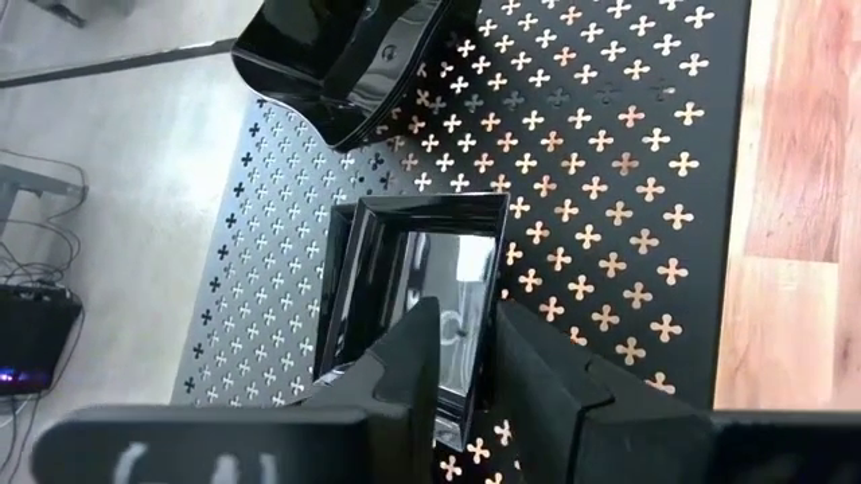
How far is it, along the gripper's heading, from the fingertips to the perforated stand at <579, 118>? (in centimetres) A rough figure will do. 5
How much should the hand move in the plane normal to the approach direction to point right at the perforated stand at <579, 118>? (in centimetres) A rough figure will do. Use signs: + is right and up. [+4, +5]
